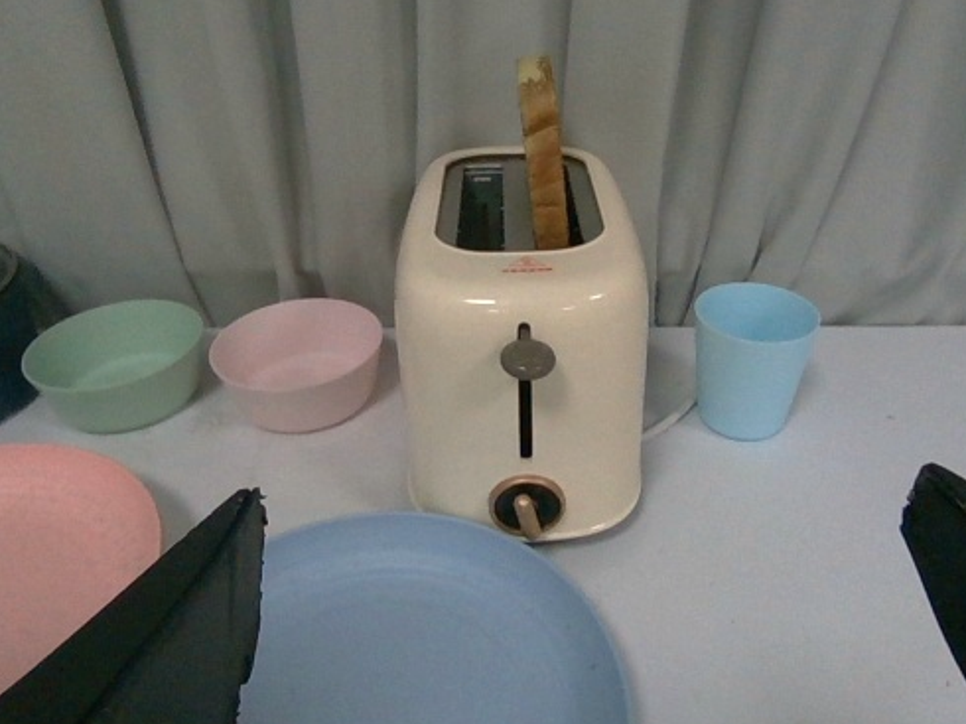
offset fingertips→the blue plate seen at (430, 651), gripper frame, all three axes
(A) 0.037 metres left, then 0.255 metres up, then 0.167 metres forward (B) 0.037 metres left, then 0.255 metres down, then 0.167 metres forward (C) 0.037 metres right, then 0.255 metres up, then 0.167 metres forward (D) 0.037 metres right, then 0.255 metres down, then 0.167 metres forward
Answer: B
how far is the light blue cup away from the gripper tips
(A) 0.140 metres (B) 0.200 metres (C) 0.406 metres (D) 0.285 metres
Answer: C
